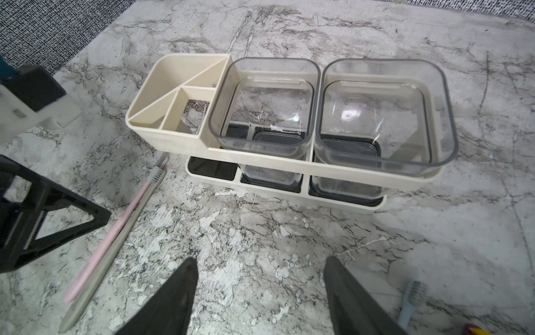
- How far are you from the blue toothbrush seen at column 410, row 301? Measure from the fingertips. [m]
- 0.155 metres.
